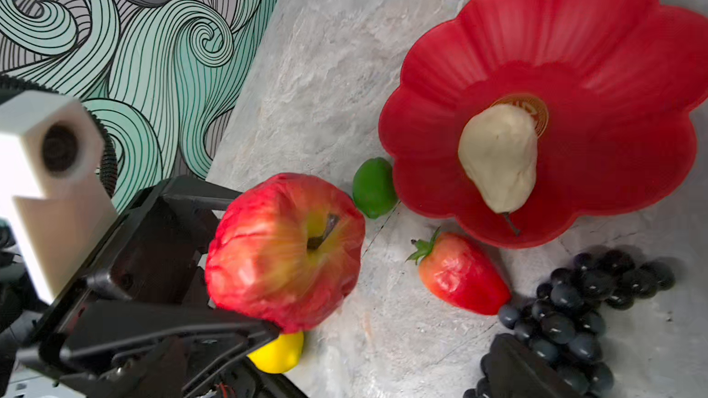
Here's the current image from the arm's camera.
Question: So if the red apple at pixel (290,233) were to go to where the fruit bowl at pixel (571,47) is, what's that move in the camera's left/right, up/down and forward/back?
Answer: right: 24.0 cm, up: 13.6 cm, forward: 17.6 cm

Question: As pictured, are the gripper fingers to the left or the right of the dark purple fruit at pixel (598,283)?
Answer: left

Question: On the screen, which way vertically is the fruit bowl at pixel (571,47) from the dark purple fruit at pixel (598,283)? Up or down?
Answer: up

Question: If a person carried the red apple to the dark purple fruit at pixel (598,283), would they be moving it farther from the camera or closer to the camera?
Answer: farther

